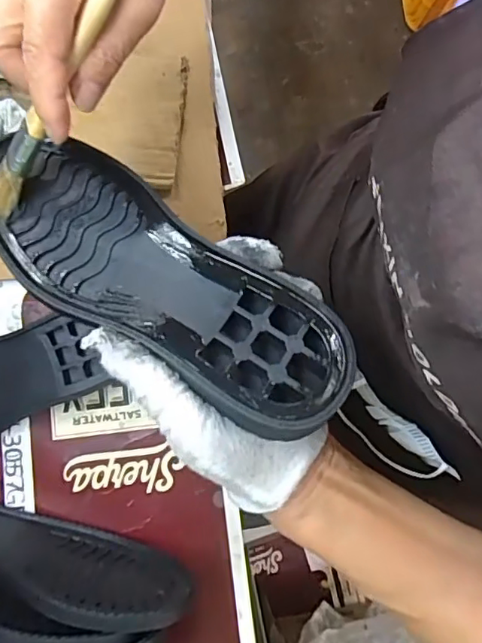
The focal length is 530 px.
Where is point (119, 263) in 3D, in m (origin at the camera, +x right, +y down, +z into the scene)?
(-0.061, -0.032, 0.256)

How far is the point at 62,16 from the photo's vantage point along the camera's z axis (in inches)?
8.05

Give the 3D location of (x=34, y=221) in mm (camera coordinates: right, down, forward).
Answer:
(-112, -57, 270)

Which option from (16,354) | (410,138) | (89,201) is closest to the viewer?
(410,138)

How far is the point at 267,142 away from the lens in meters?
1.209

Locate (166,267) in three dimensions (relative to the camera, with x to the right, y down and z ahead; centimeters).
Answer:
(-3.7, -3.0, 25.2)

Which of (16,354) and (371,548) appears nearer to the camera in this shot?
(371,548)

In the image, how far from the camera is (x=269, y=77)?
1.231 metres

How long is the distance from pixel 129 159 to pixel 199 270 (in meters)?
0.185

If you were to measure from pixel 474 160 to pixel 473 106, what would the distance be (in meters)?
0.021

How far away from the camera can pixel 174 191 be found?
39.6 centimetres

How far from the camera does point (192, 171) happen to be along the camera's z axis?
401 mm

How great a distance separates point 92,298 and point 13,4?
142 millimetres

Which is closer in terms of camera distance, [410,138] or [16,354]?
[410,138]

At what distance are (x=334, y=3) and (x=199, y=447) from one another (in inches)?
54.81

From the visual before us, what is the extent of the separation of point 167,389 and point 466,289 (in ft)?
0.406

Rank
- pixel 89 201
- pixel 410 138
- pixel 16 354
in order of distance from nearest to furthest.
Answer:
pixel 410 138 → pixel 89 201 → pixel 16 354

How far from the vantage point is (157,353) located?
0.754ft

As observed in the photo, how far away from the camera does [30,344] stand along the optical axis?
0.386 m

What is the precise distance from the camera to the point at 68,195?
27.6cm

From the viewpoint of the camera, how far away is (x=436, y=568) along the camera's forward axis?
28.8 centimetres

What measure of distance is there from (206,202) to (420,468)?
0.237 meters
